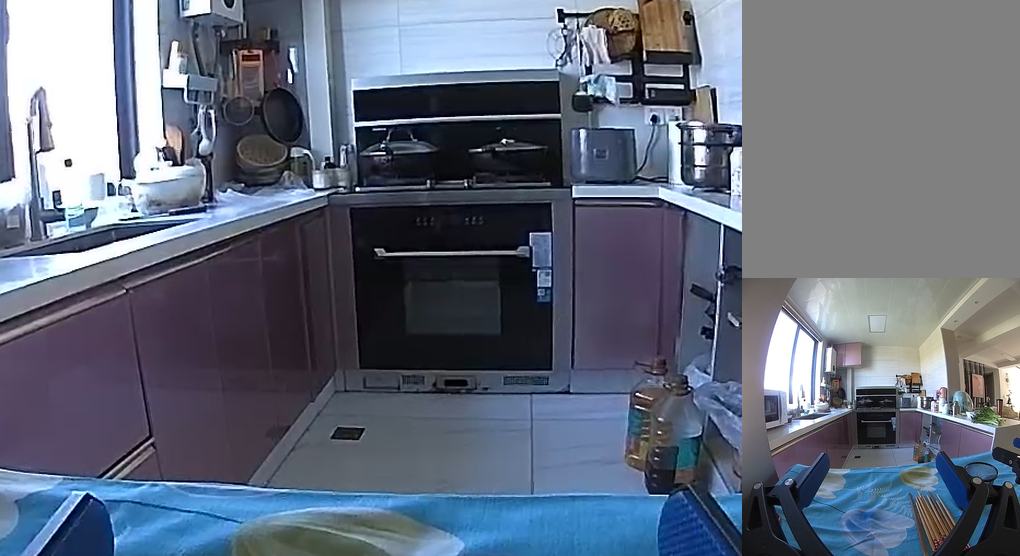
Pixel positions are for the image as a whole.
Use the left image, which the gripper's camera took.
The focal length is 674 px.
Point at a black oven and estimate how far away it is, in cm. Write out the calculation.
Position in the image: (451, 288)
Edge pixels: (354, 291), (568, 291)
Span in pixels = 568 − 354 = 214 px
True span ≈ 82.4 cm
Distance = focal length × true span ÷ span in pixels = 674 × 82.4 ÷ 214 = 259.5 cm
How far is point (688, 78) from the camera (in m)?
2.649
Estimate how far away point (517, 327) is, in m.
2.559
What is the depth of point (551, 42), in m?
2.763
